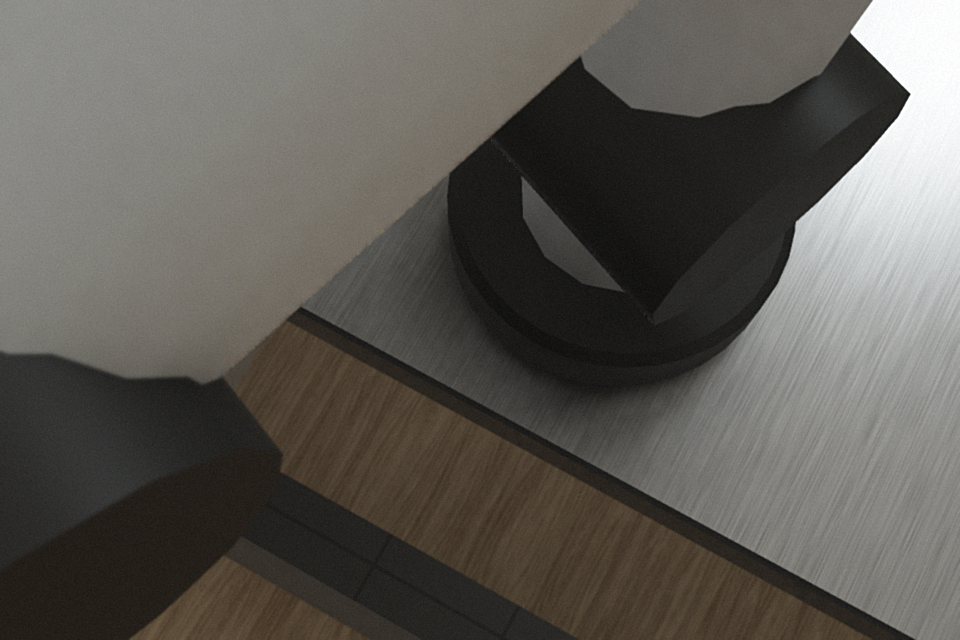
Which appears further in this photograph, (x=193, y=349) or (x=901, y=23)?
(x=901, y=23)

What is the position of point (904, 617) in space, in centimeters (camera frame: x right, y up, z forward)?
(14.8, -10.4, 45.0)

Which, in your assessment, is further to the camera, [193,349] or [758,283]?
[758,283]

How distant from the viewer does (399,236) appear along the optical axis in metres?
0.487

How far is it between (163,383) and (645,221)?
169 millimetres

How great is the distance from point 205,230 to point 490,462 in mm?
977

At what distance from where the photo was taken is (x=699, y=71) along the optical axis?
0.310 m

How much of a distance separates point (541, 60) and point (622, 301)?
255 mm

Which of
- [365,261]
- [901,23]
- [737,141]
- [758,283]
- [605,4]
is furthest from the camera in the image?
[901,23]

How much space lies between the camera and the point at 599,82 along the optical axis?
333 millimetres

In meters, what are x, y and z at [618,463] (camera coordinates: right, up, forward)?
(0.050, -0.052, 0.464)

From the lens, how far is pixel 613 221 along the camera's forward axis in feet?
1.132

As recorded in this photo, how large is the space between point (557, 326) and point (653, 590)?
72.9 centimetres

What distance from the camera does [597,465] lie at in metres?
0.463

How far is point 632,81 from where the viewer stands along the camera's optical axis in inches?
12.74

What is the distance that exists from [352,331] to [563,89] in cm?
16.6

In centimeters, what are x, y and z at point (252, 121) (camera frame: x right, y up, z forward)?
(-3.1, 2.7, 17.8)

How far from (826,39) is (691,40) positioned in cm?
3.3

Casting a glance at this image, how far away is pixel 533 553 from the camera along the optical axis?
1129 millimetres

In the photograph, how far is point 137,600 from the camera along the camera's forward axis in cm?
23.6

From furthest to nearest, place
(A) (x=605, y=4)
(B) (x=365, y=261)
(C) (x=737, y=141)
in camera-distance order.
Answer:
1. (B) (x=365, y=261)
2. (C) (x=737, y=141)
3. (A) (x=605, y=4)

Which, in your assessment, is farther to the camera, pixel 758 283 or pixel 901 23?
pixel 901 23

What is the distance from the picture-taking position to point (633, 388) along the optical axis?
0.472 meters
